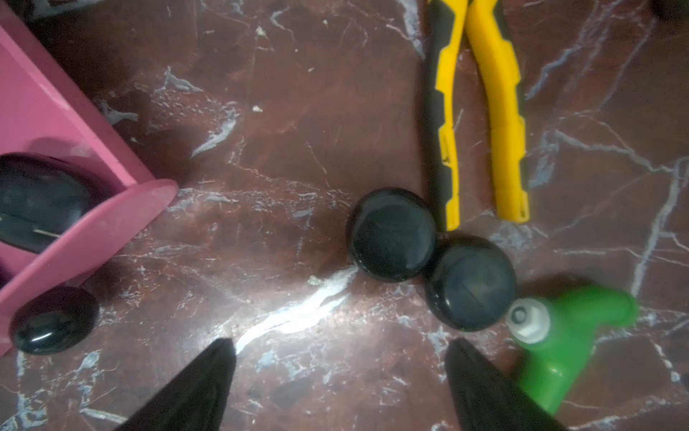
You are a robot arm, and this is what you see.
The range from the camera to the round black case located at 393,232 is 12.5 centimetres.
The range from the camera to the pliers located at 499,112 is 12.8 centimetres.
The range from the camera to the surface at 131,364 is 15.3 centimetres.
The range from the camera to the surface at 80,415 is 15.6 centimetres.
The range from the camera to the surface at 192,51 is 13.9 centimetres.
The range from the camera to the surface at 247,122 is 14.2 centimetres.
